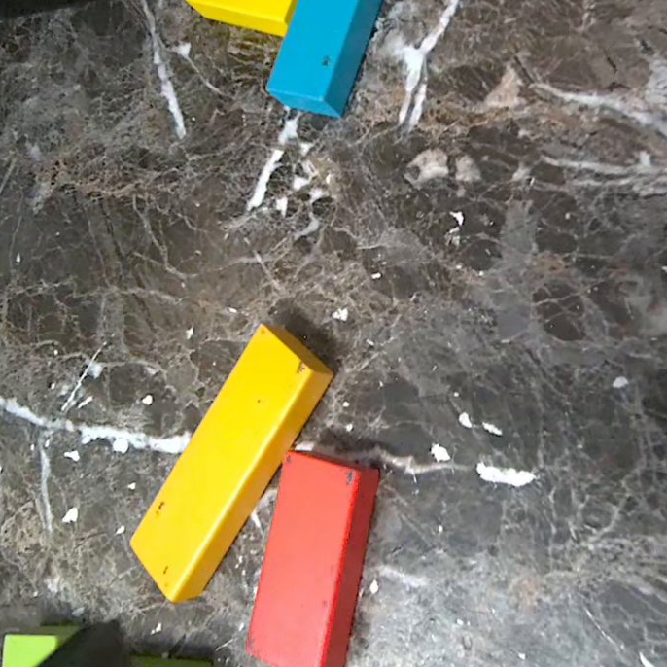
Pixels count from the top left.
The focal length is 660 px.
Let's figure out how wide the long yellow block at [274, 389] is. -> 32 mm
Please, the length of the long yellow block at [274, 389]? -> 94 mm
distance from the red block at [326, 494] to the long yellow block at [274, 389]? -> 38 mm
Please tell me the depth of the long yellow block at [274, 389] as seen from the camera. -> 225 mm
